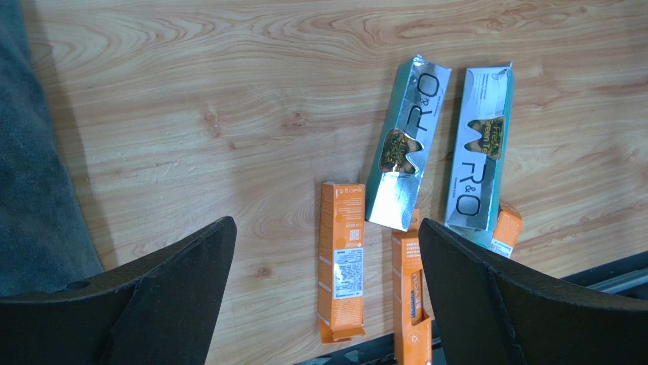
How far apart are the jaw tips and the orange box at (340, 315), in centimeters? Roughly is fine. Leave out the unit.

24

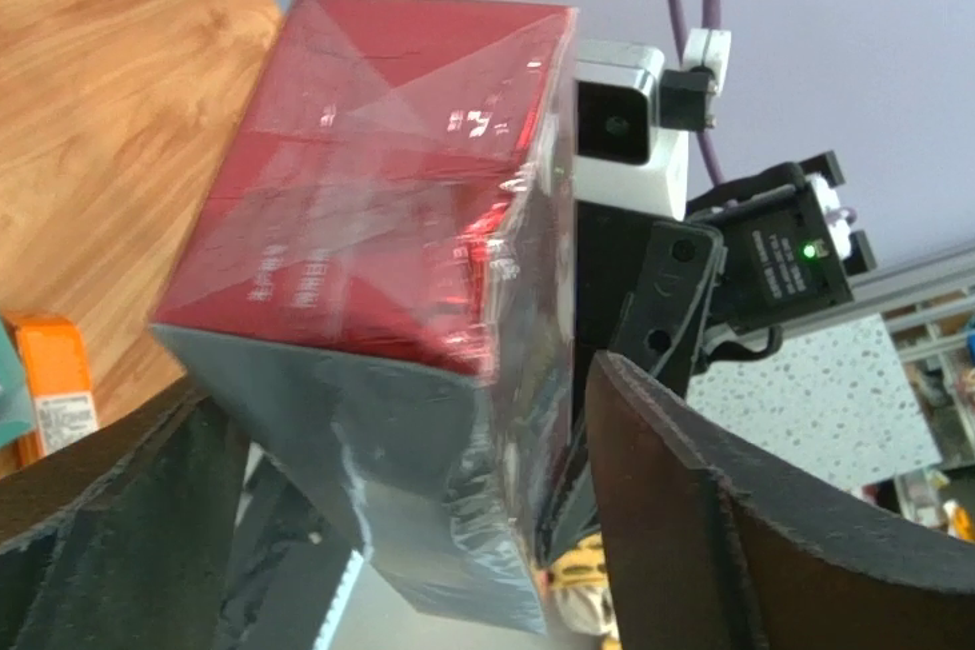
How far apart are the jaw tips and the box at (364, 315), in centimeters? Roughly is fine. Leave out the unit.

6

